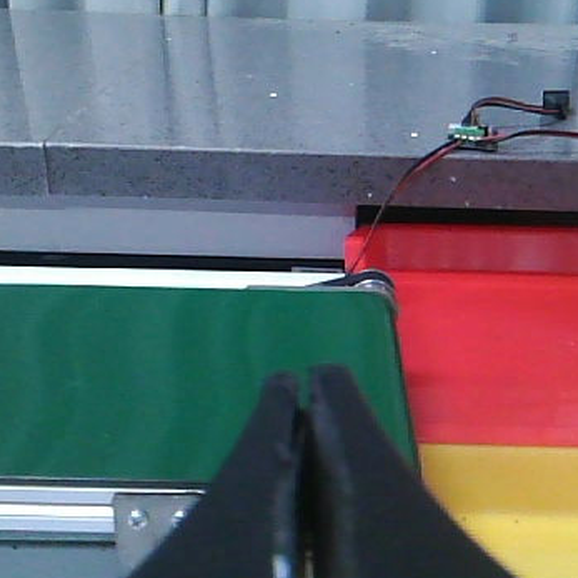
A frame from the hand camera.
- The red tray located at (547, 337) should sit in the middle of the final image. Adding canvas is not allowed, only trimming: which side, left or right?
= left
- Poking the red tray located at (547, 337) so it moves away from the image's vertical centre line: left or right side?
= left
